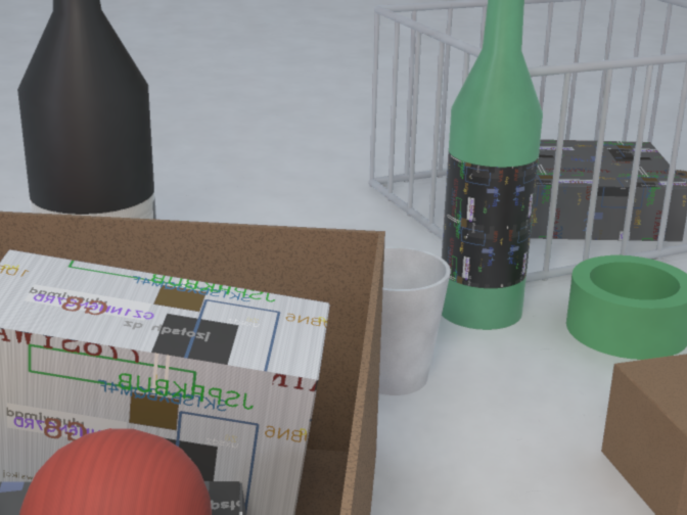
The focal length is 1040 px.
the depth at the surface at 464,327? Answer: approximately 904 mm
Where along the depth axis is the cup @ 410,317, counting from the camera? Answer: approximately 763 mm
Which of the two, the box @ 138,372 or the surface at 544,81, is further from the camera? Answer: the surface at 544,81
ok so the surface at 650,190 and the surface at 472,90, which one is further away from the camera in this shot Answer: the surface at 650,190
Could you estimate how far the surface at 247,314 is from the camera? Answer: approximately 506 mm
